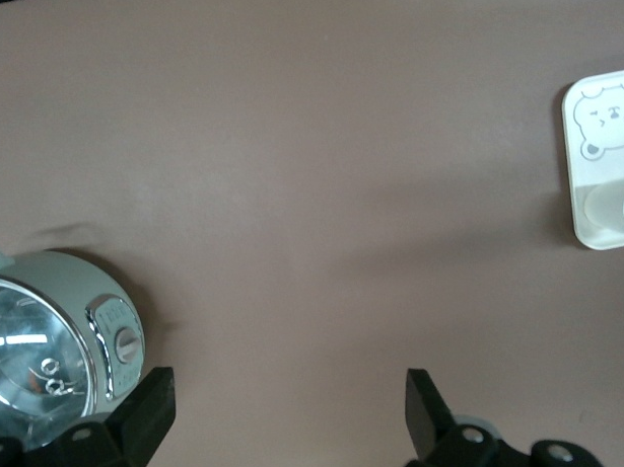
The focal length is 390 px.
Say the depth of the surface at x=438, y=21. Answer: 0.495 m
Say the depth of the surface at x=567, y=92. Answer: 0.493 m
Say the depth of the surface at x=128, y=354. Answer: 0.452 m
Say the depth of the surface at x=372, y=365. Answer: 0.542 m
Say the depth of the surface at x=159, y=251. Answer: 0.529 m
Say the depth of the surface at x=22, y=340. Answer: 0.485 m
